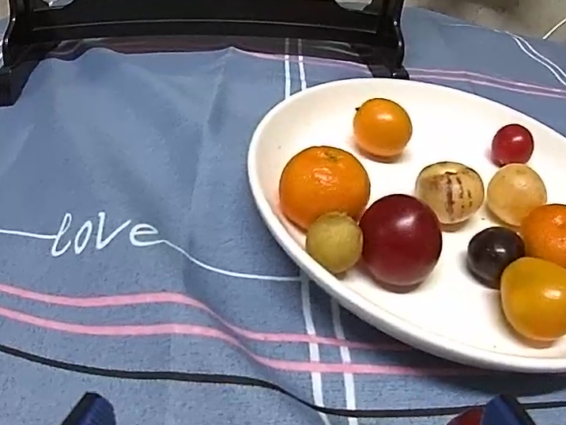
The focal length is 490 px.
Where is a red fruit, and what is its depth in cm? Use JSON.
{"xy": [399, 228], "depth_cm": 20.8}
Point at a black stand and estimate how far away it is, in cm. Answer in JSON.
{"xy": [149, 13], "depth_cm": 38.1}
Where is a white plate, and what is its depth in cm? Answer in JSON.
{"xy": [452, 317], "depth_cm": 22.0}
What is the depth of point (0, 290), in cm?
20.1
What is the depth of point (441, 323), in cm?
21.6
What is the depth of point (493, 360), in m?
0.169
